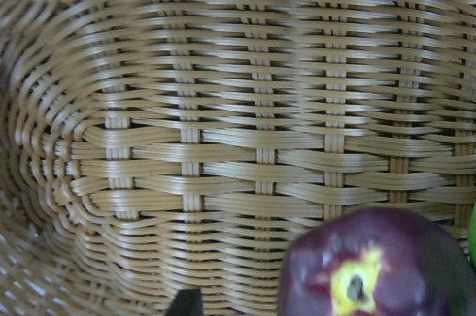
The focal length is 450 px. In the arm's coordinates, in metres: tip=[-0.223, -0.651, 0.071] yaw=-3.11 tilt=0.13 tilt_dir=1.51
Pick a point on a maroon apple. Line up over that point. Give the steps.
Maroon apple: pixel (378, 284)
Spot straight below the gripper: (337, 296)
Gap right in the picture ≈ 0.012 m
Gap up in the picture ≈ 0.012 m
Picture right, in the arm's axes = (cos(yaw), sin(yaw)) = (cos(-3.11), sin(-3.11)) = (-1.000, -0.032)
Picture up, in the arm's axes = (-sin(yaw), cos(yaw)) = (0.032, -1.000)
Move = gap right × picture right + gap up × picture up = 0.012 × (-1.000, -0.032) + 0.012 × (0.032, -1.000) = (-0.012, -0.012) m
Target = tip + move = (-0.223, -0.651) + (-0.012, -0.012) = (-0.235, -0.663) m
Distance to move = √((-0.012)² + (-0.012)²) = 0.017 m
Lined up before moving (within 0.02 m)? 0.017 < 0.02, so yes
